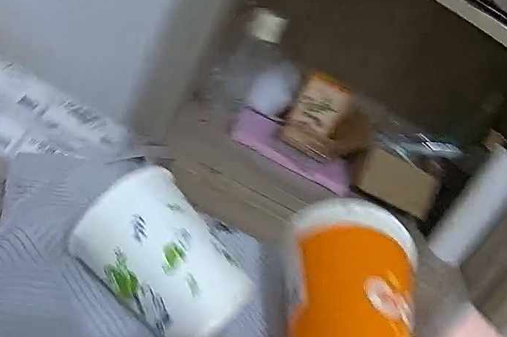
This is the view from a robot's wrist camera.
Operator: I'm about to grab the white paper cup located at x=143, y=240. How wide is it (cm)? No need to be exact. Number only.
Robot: 6
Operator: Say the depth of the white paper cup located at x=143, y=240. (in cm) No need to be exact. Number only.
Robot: 27
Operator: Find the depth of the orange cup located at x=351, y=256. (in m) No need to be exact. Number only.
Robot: 0.31
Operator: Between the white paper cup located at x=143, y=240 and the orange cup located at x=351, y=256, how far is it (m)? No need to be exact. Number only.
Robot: 0.12
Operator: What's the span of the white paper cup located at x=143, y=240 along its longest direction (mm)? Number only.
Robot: 90
